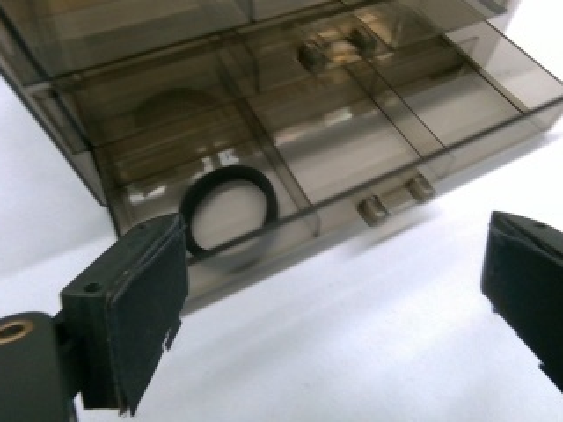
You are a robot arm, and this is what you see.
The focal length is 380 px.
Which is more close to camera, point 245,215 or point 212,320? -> point 212,320
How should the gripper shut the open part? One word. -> Push
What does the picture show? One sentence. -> A dark gripper is in front of a smoky see-through drawer unit on a white surface, with an open, divided drawer holding a black ring.
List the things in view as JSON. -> ["translucent drawer unit", "black ring", "gripper fingers", "white surface"]
